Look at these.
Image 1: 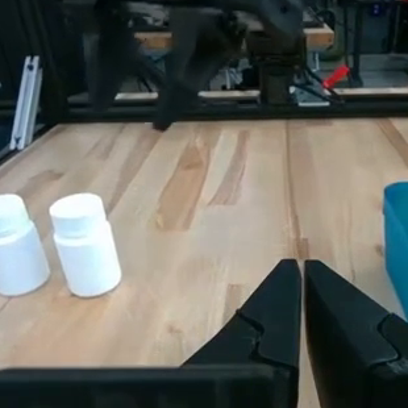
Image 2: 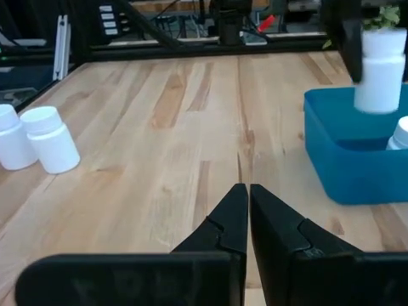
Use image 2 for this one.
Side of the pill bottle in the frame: right.
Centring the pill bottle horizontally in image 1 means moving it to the right.
